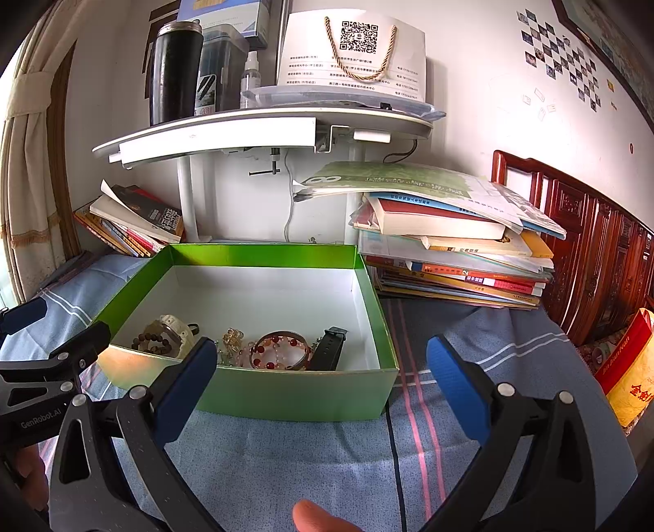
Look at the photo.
The surface at (422, 221) lies at roughly 0.264 m from the camera.
The surface at (408, 100) lies at roughly 0.231 m from the camera.
The surface at (437, 80) lies at roughly 0.382 m from the camera.
The surface at (135, 192) lies at roughly 0.458 m from the camera.
The surface at (421, 416) lies at roughly 0.181 m from the camera.
The surface at (161, 349) lies at roughly 0.217 m from the camera.
In camera coordinates, the surface at (466, 133) has a depth of 0.430 m.
